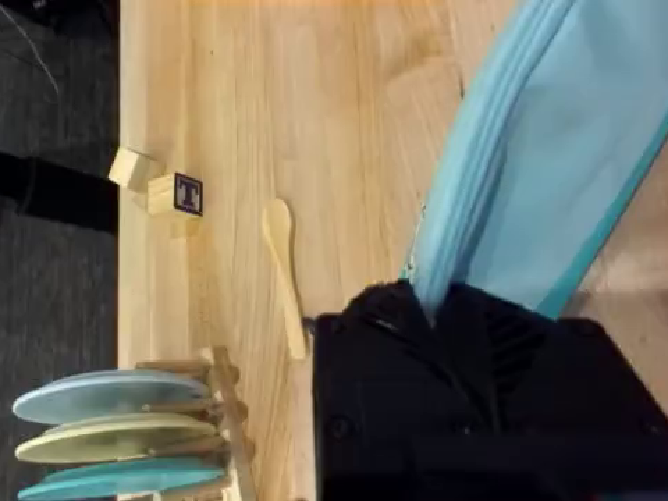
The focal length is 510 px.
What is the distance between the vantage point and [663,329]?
0.760 feet

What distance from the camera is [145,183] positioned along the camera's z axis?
0.414m

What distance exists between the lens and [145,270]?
41.9cm

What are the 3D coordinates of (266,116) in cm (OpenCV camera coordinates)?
(-5.0, -9.9, 37.4)

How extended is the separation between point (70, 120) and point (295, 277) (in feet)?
7.279

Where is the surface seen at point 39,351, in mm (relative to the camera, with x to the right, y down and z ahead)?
(-1209, 414, 2011)

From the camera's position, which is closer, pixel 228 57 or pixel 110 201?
pixel 228 57

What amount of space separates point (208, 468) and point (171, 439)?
0.088 ft

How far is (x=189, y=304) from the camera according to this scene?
38.5cm

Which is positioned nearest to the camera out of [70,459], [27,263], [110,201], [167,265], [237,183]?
[70,459]

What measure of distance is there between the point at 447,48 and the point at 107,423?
285 mm

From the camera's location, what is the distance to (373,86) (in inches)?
13.00

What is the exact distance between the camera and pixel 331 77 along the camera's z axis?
1.145 feet

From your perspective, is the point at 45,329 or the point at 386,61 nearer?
the point at 386,61

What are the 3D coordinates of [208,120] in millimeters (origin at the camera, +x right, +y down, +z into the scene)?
(-103, -106, 408)

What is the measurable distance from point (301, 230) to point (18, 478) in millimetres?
2228

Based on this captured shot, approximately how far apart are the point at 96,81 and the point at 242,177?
2065 millimetres

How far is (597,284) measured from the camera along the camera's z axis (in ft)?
0.811

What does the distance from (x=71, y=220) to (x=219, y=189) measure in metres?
1.102

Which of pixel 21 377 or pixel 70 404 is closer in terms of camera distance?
pixel 70 404

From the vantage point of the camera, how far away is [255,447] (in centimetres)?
33.2

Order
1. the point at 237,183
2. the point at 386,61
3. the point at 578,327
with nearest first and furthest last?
1. the point at 578,327
2. the point at 386,61
3. the point at 237,183

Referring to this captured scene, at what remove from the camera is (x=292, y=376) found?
326 millimetres
